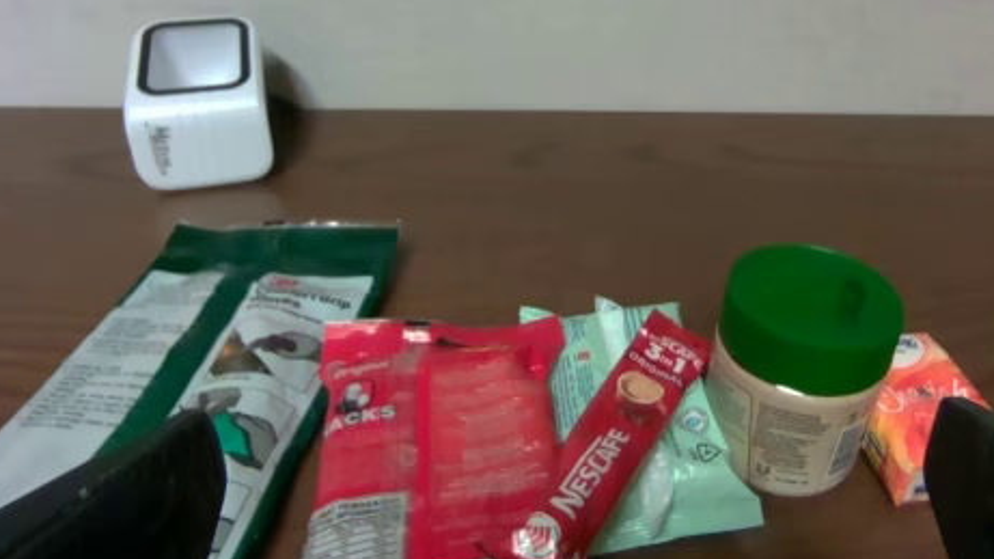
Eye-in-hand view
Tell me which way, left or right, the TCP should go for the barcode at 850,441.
right
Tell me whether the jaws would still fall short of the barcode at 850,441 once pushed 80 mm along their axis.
yes
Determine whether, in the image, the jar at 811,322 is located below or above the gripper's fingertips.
above
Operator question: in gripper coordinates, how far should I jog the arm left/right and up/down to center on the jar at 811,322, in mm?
right 88 mm; down 68 mm
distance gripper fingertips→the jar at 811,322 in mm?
roughly 179 mm
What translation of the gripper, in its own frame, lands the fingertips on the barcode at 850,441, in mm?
right 110 mm; down 121 mm; forward 137 mm
